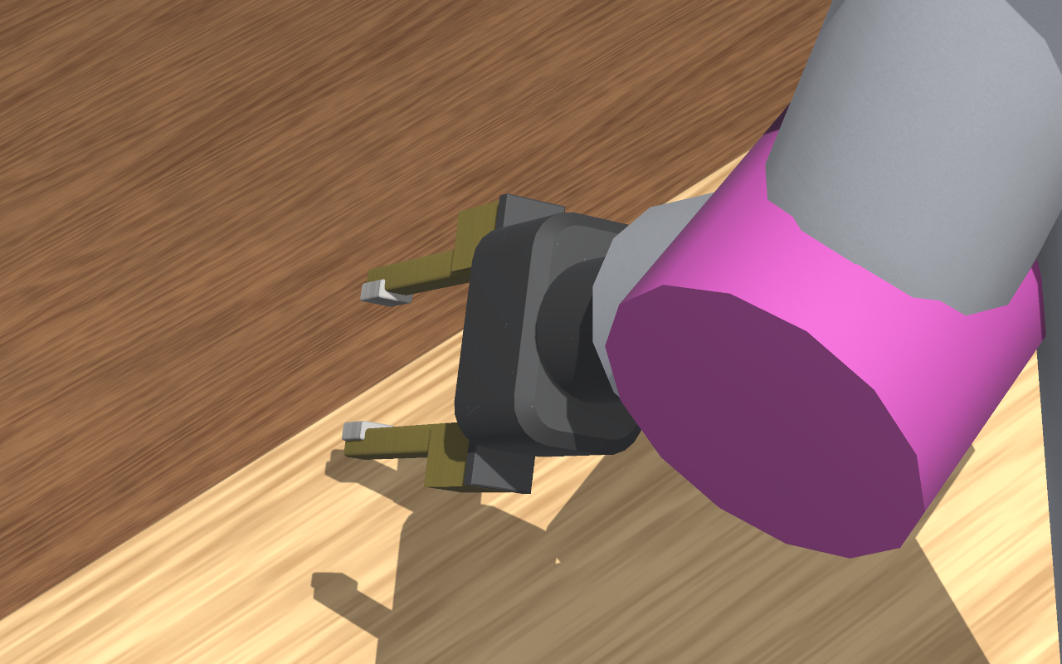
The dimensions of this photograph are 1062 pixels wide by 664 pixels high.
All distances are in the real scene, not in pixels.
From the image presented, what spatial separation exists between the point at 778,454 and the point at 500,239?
6.58 inches

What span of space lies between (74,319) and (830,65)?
1562 millimetres

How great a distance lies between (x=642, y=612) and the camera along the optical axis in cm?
92.5

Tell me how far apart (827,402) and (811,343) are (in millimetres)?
17

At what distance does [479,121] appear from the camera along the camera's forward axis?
204.2cm

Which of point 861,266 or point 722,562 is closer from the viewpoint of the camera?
point 861,266

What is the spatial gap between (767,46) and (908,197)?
1695 millimetres

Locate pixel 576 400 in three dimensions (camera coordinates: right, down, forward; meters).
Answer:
(0.013, 0.019, 0.584)

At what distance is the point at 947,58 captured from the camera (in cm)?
39.6

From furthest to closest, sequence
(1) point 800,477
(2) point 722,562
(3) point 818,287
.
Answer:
1. (2) point 722,562
2. (1) point 800,477
3. (3) point 818,287

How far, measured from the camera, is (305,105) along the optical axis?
2067mm

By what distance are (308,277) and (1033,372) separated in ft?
3.388

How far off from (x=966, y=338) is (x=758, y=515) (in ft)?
0.232

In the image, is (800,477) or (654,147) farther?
(654,147)

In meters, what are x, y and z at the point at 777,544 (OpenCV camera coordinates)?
(0.110, 0.095, 0.944)

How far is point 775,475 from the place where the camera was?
1.537 feet

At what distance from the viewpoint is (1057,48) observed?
38.9cm

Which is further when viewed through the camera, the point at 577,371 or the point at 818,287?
the point at 577,371

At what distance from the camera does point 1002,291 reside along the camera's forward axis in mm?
444

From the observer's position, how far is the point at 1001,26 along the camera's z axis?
387mm

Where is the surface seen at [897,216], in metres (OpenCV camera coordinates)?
(0.074, -0.023, 0.423)

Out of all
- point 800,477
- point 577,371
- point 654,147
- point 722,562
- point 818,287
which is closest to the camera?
point 818,287

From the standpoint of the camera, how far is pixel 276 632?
36.55 inches
